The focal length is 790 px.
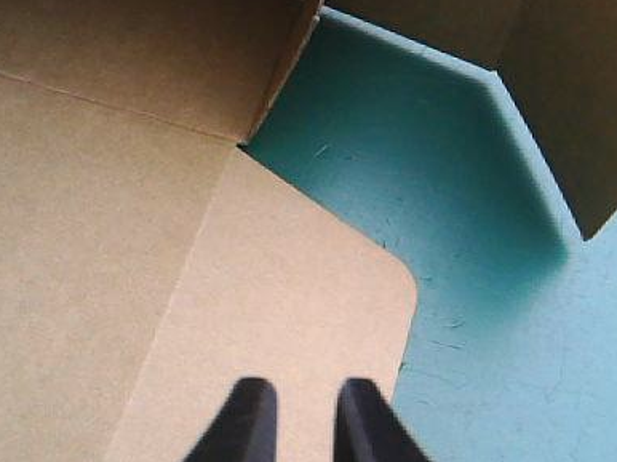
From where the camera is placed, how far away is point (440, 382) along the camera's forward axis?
0.32 metres

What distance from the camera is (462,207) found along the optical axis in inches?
14.16

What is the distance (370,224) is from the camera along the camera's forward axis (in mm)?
351

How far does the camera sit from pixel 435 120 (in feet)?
1.25

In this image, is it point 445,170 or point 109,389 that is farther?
point 445,170

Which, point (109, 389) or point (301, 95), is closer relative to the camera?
point (109, 389)

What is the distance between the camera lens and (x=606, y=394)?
329mm

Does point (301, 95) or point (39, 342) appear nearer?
point (39, 342)

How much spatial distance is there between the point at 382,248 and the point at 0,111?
0.18 metres

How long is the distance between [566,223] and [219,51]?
178mm

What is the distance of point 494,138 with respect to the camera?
378 mm

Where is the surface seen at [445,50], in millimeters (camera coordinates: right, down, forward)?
(67, -88, 387)

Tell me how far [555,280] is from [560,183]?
0.151ft

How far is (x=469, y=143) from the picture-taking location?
37.5 centimetres

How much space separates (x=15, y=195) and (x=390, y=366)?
0.17 metres

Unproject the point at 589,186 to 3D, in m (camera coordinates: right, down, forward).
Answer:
(0.119, -0.019, 0.337)

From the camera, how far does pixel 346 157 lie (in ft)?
1.20

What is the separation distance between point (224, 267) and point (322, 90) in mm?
105

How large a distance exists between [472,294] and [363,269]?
0.158 ft

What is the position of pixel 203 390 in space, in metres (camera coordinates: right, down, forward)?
(-0.041, 0.062, 0.308)

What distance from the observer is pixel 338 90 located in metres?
0.38
